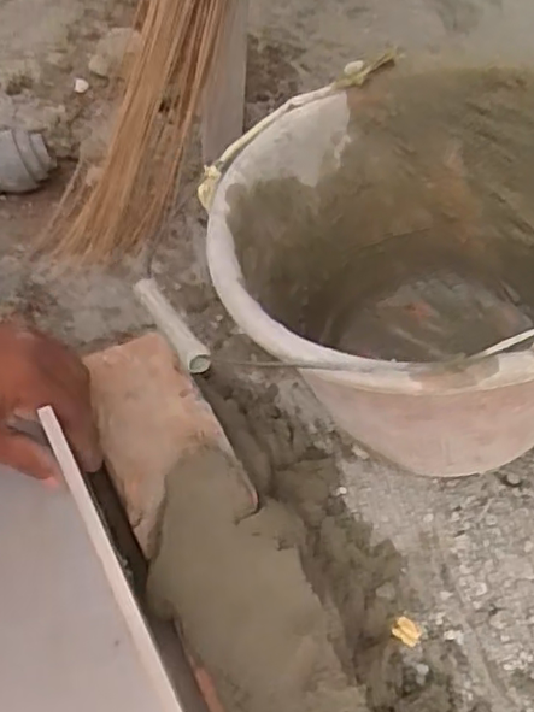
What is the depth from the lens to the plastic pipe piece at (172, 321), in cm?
42.9
